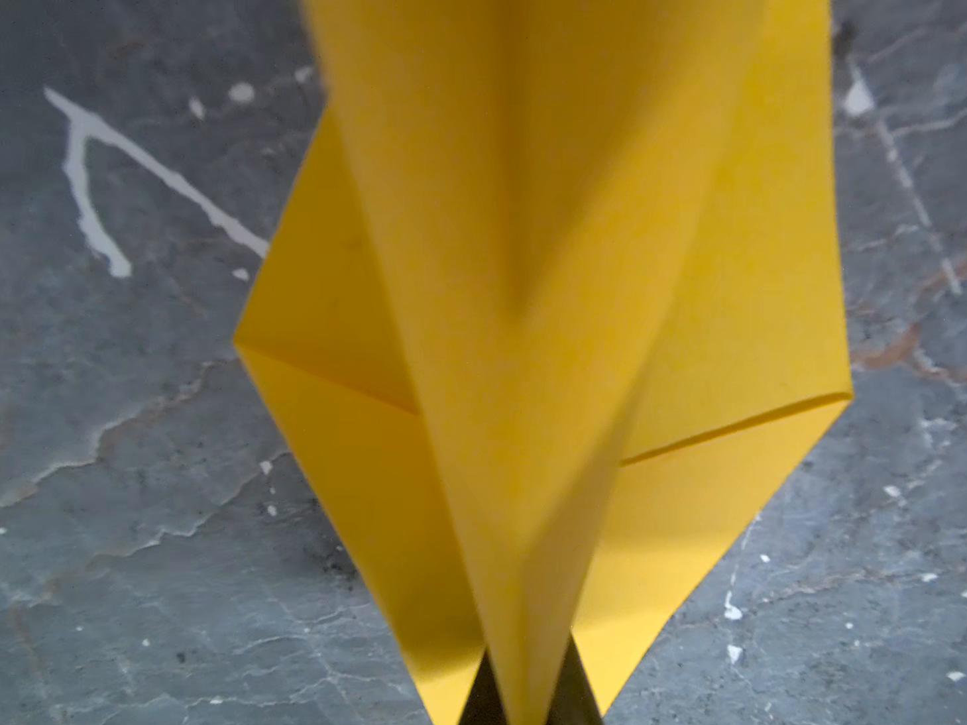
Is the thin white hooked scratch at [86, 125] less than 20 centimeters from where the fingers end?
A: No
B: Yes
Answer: B
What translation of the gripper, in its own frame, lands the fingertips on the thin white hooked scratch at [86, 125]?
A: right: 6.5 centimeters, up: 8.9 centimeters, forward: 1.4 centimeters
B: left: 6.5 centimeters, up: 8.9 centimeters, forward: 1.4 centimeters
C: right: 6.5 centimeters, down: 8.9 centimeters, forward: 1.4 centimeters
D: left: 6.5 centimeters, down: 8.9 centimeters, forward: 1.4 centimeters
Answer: B
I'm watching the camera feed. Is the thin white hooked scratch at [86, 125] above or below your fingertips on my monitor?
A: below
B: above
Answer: B
